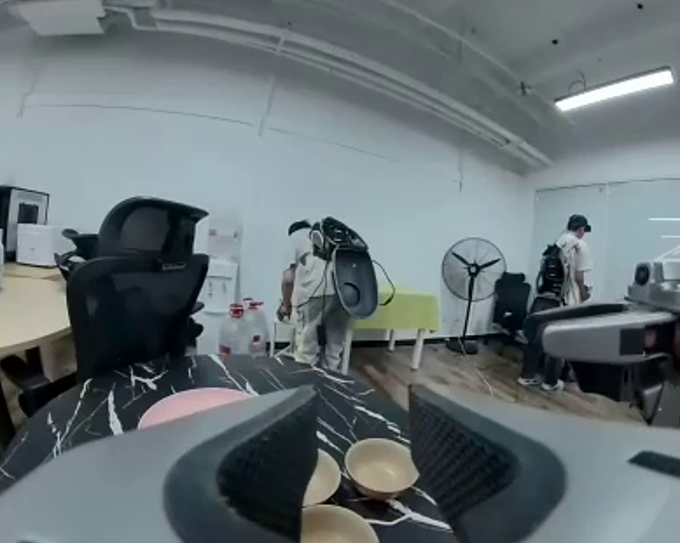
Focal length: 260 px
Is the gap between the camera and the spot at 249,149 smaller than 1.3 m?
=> No
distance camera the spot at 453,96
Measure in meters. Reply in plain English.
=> The depth is 2.58 m.
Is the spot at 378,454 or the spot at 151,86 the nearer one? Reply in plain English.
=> The spot at 378,454, by the look of it.
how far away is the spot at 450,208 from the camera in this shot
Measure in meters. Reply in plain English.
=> About 3.05 m from the camera.
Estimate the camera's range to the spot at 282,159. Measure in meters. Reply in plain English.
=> The spot at 282,159 sits about 2.34 m away.
